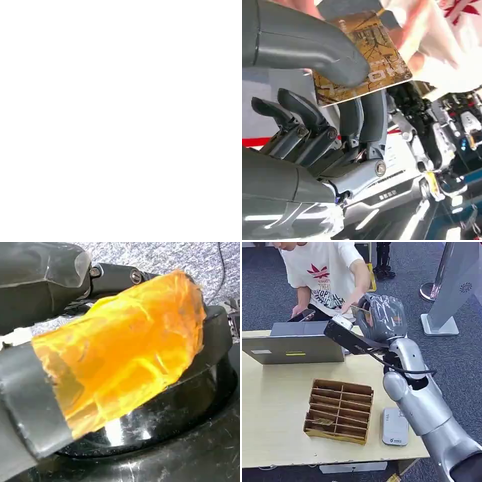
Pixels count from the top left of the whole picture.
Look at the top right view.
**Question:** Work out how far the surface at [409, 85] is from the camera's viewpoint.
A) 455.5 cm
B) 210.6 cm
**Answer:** B

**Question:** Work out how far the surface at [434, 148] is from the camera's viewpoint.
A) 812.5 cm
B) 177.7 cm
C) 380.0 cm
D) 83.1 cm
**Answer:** B

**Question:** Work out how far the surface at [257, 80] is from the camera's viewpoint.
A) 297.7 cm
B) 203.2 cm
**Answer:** B

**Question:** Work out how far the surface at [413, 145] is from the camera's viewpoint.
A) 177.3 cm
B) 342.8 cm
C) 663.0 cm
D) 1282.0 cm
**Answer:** A

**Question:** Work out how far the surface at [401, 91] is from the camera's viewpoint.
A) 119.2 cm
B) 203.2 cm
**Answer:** B

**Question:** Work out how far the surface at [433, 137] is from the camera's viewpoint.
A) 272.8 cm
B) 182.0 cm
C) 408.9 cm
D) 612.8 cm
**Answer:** B

